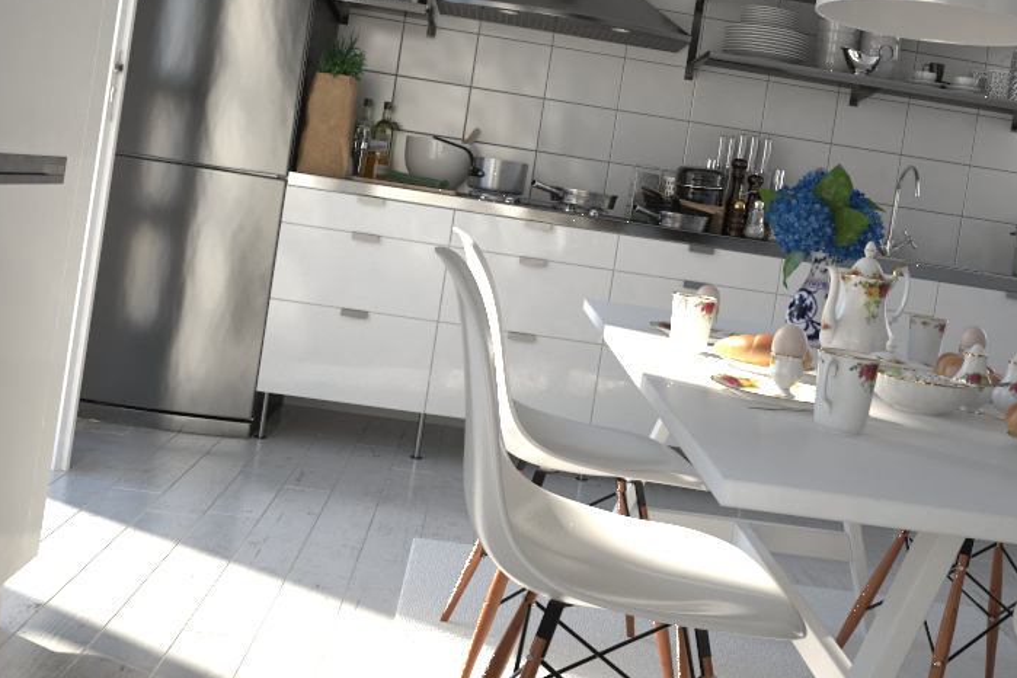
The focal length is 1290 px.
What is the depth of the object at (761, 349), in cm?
205.0
